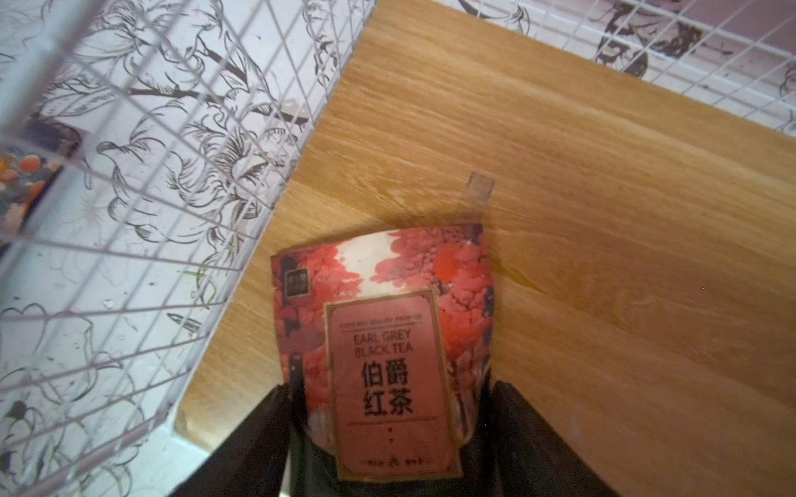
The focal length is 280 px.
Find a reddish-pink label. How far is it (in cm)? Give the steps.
Location: (394, 433)
Endpoints: (332, 398), (445, 383)
Size in pixels = √((445 - 332)² + (398 - 383)²) = 114 px
Real size ≈ 3.3 cm
Depth = focal length × real size / size in pixels = 280 × 3.3 / 114 = 8.1 cm
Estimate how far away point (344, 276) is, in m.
0.09
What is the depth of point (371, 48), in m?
0.12
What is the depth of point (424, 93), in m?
0.12
